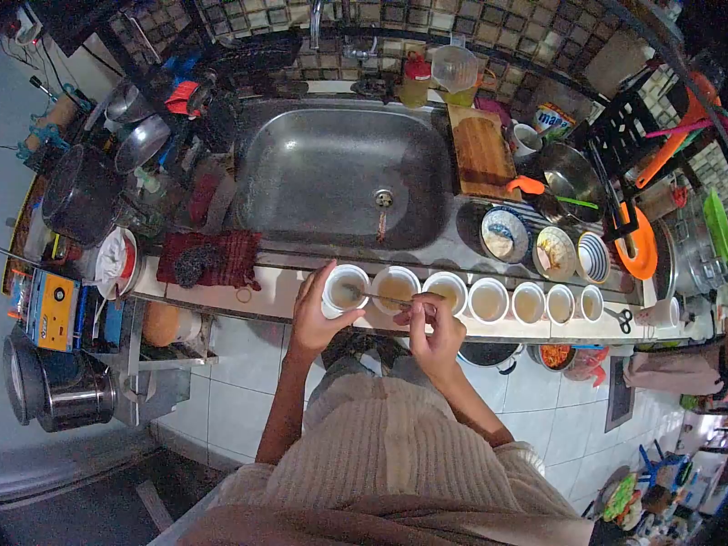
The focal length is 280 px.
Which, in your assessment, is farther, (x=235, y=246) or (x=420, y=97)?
(x=420, y=97)

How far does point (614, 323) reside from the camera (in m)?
0.472

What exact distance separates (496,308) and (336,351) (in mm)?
947

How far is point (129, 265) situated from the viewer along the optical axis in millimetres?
436

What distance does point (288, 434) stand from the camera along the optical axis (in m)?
0.348

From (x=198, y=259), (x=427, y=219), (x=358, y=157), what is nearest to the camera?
(x=198, y=259)

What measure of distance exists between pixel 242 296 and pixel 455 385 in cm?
38.8

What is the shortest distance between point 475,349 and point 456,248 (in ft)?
2.576

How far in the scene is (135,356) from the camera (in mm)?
673

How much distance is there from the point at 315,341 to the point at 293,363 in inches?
1.76

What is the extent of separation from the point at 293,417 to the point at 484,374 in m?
1.182

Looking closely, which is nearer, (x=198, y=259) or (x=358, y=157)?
(x=198, y=259)

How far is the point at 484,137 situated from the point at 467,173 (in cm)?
11.8

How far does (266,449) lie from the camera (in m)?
0.339

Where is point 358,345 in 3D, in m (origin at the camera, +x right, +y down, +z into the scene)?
(-0.023, 0.336, 1.270)

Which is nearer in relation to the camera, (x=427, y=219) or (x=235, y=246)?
(x=235, y=246)

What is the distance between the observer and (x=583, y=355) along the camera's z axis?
1.192 meters

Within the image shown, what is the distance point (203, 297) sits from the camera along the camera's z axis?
0.478m

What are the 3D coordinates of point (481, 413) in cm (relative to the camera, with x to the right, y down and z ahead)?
(16.8, 19.7, 33.5)

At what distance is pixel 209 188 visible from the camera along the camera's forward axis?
0.517 meters

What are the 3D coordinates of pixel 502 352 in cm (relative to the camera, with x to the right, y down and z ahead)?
(64.0, 36.1, 113.6)

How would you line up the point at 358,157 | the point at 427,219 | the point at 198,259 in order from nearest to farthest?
the point at 198,259
the point at 427,219
the point at 358,157

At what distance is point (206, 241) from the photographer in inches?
19.39
